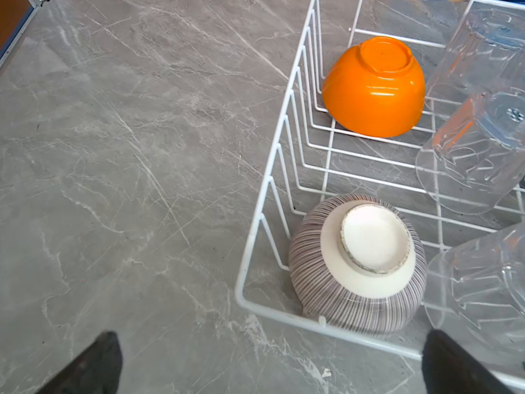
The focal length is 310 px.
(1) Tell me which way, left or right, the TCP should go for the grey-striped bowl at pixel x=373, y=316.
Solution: right
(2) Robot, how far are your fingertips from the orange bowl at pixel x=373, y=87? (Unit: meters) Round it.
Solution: 0.27 meters
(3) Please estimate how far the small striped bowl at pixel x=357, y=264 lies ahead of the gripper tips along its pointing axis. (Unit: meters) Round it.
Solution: 0.10 meters
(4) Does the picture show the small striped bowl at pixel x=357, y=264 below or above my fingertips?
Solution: above
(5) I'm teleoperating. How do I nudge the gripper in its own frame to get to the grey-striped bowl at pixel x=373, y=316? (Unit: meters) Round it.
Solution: 0.07 meters to the right, then 0.10 meters down, then 0.09 meters forward
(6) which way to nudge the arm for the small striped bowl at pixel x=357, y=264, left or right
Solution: right
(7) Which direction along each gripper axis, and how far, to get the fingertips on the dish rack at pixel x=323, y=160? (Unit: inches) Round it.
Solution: 2 inches to the right, then 2 inches down, then 10 inches forward
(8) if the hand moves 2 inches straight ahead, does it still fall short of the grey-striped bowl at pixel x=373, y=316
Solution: yes
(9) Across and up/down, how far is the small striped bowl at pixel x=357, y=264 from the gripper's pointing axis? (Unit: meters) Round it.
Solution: 0.06 meters to the right, then 0.06 meters down
